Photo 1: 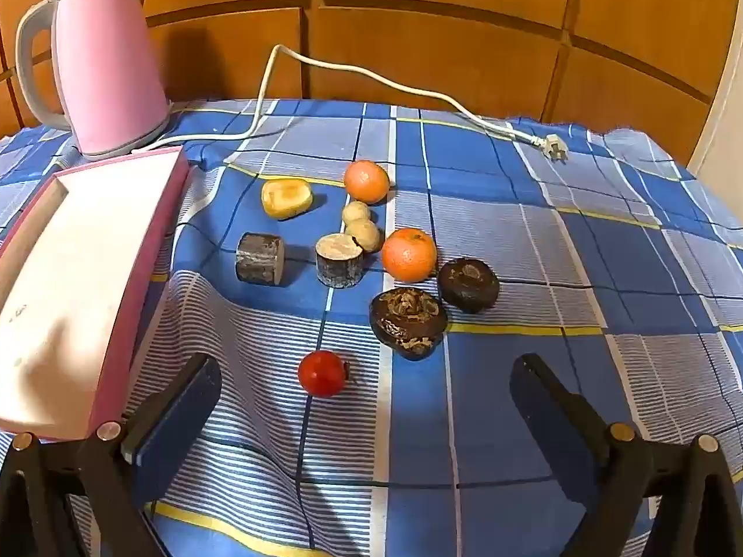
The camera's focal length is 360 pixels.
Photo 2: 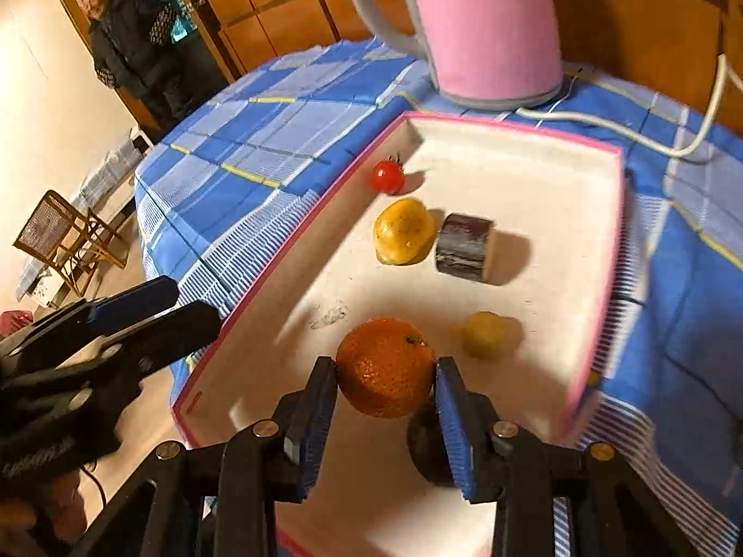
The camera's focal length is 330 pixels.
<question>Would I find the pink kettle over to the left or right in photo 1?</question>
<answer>left</answer>
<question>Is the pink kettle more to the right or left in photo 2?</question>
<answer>right</answer>
